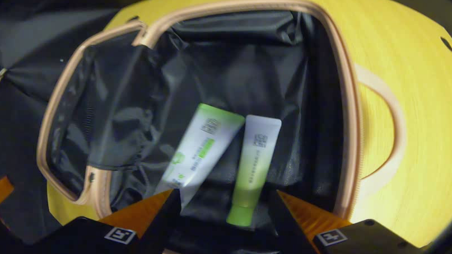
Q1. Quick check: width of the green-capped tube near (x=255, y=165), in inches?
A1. I'd estimate 1.1 in.

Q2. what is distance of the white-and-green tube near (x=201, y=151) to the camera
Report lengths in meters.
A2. Looks like 0.174 m.

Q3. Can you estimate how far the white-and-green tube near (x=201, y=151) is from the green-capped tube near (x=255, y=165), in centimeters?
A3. I'd say 5.5 cm.

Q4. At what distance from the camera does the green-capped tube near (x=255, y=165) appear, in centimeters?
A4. Estimated at 15.8 cm.

